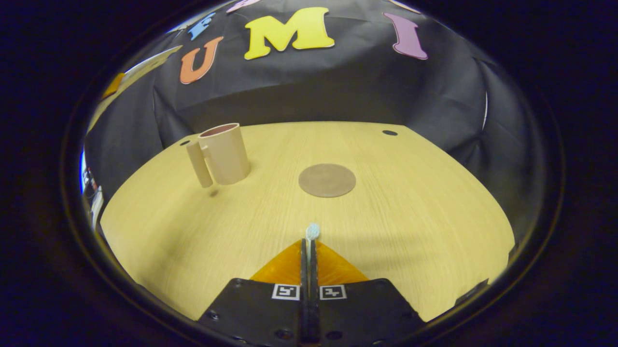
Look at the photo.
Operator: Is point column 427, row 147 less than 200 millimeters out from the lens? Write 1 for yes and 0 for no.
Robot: 0
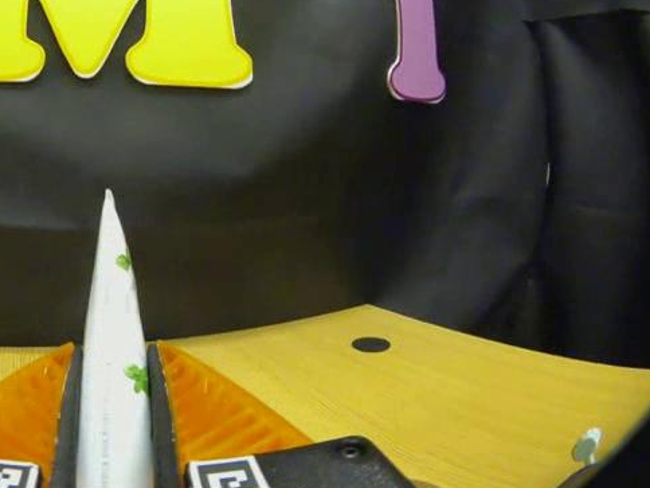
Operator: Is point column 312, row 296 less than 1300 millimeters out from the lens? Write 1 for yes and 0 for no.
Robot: 1
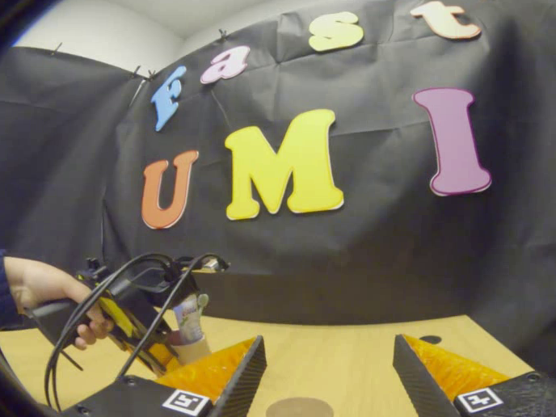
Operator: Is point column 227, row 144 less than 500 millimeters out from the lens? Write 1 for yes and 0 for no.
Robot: 0
